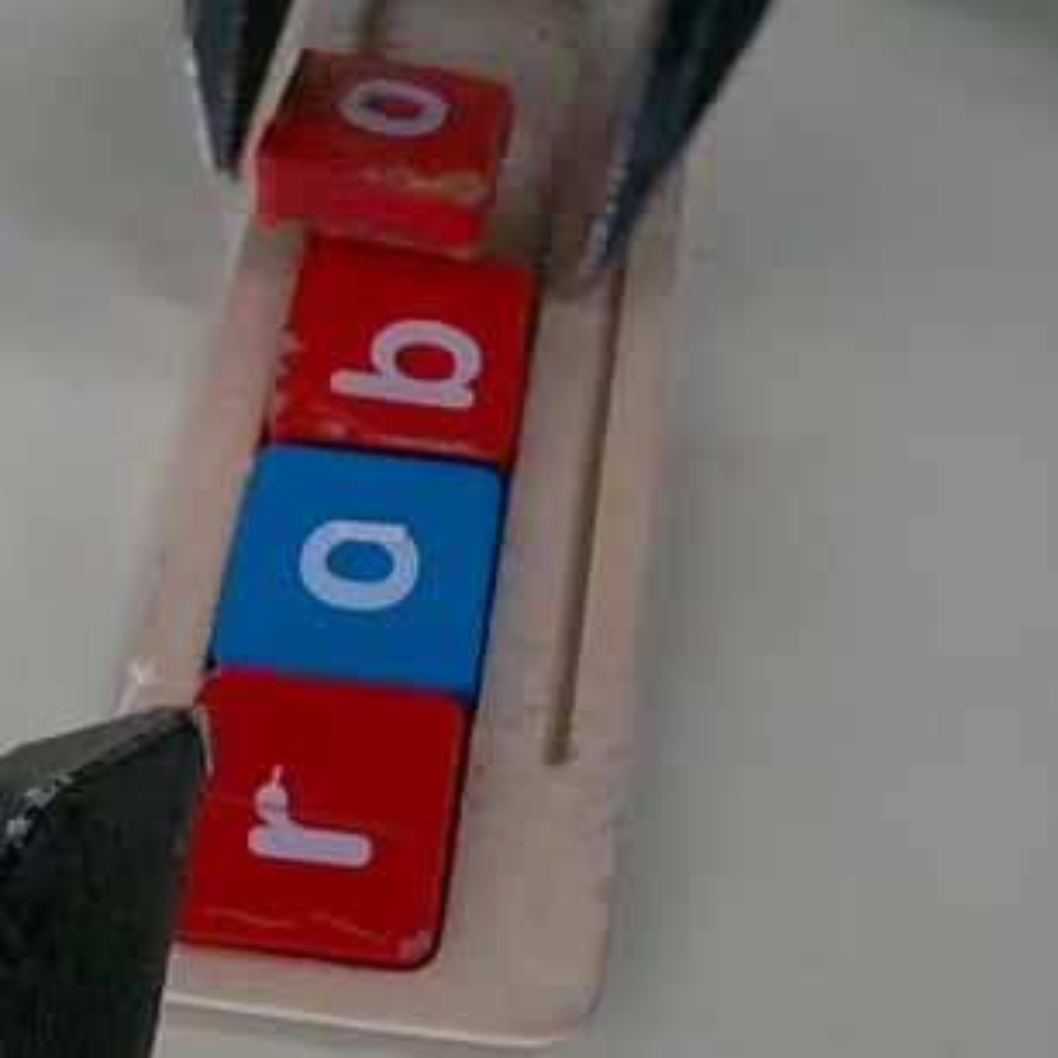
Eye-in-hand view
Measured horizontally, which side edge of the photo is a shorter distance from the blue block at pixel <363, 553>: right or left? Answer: left
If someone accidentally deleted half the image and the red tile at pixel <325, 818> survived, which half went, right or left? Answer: right
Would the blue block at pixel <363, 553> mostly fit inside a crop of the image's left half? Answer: yes
